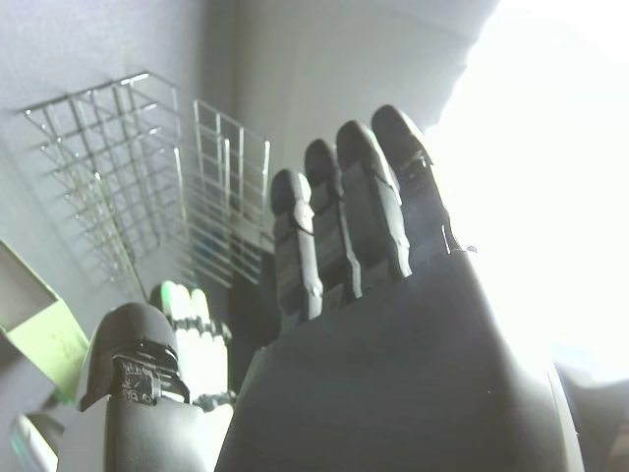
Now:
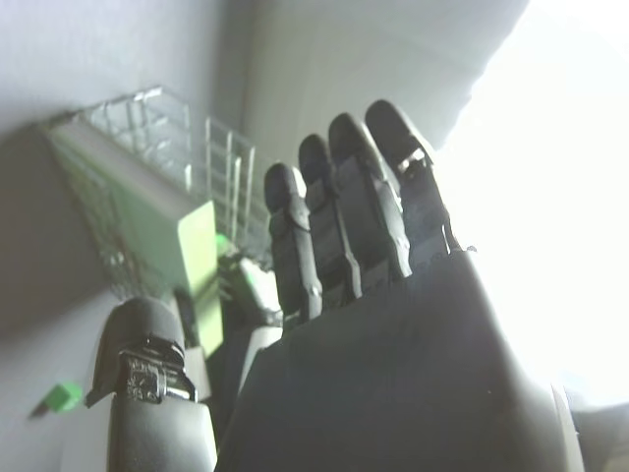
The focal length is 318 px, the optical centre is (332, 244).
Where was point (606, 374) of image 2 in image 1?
[610, 347]
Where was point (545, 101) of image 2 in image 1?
[540, 68]
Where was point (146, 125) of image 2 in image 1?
[135, 110]
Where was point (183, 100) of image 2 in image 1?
[170, 84]
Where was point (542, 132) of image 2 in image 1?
[537, 100]
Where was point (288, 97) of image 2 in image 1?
[278, 77]
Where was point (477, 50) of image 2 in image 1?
[467, 17]
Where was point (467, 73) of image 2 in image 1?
[458, 42]
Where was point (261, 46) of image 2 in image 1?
[248, 25]
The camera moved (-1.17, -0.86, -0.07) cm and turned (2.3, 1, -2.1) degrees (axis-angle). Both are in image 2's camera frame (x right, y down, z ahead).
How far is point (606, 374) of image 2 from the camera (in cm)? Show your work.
Same point in image 1: (610, 347)
Lens distortion: small
With the camera's turn undone = (610, 347) rotated by (-2.3, -1, 2.1) degrees = (600, 370)
Shift in x = 600 - 606 = -6 px, too small to triangulate
Depth ~ 53.9 cm
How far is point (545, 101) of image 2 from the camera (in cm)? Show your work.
Same point in image 1: (540, 68)
Lens distortion: small
With the camera's turn undone = (540, 68) rotated by (-2.3, -1, 2.1) degrees = (534, 93)
Shift in x = 534 - 545 = -11 px
Pixels from centre = 534 - 332 = 202 px
Depth = (focal length * move right - pixels from centre * move ahead) / shift = (318 * (-1.17) - 202 * (-0.07)) / (-11) = (-372.06 - (-14.14)) / (-11) = -357.92 / (-11) = 32.5 cm
